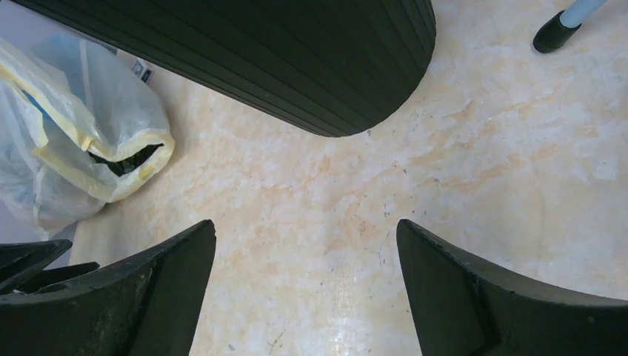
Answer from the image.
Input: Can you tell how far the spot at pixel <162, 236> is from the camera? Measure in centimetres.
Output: The depth is 49.5 centimetres.
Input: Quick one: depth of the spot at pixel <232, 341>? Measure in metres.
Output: Close to 0.360 metres.
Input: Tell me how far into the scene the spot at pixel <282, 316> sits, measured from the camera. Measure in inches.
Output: Roughly 12.9 inches.
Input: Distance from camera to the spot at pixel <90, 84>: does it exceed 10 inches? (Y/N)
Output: Y
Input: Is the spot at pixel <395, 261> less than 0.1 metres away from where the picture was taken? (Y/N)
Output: N
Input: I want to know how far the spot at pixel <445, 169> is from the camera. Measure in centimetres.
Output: Somewhere near 26.4 centimetres.
